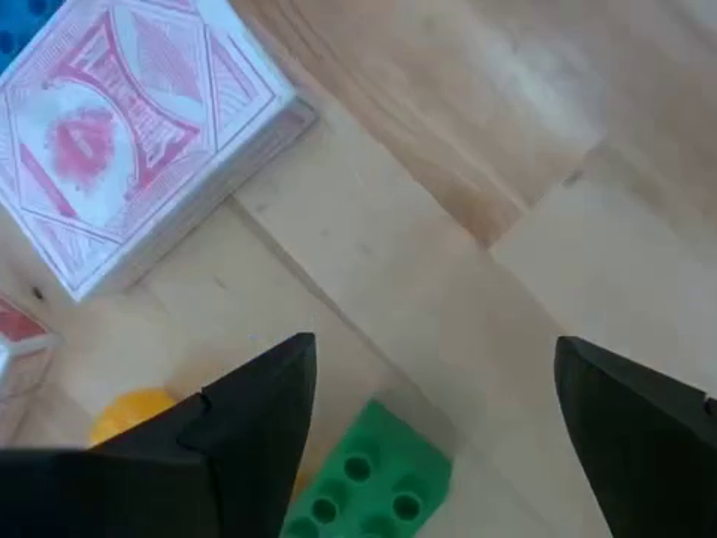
How far off is the green brick @ (369, 478) from whoever took this picture, in centimetres? Reply in plain English. Looks like 13.2cm.
Checking: how far is pixel (309, 354) from my camera right now, in centimetres? Reply in plain English. It's roughly 10.1cm from the lens.
Estimate, in the real 3D scene, the distance from the green brick @ (369, 478) to pixel (384, 115). I need it in centimetres. Reply in plain English. My estimate is 10.2cm.
Now find how far pixel (481, 260) is from pixel (401, 393). I need it in centimetres. Reply in plain English. It comes to 4.7cm.
Check whether the distance from the camera to pixel (275, 280) exceeds 20cm. (Y/N) N
Less than 20cm from the camera: is that where pixel (481, 260) is? (Y/N) Y
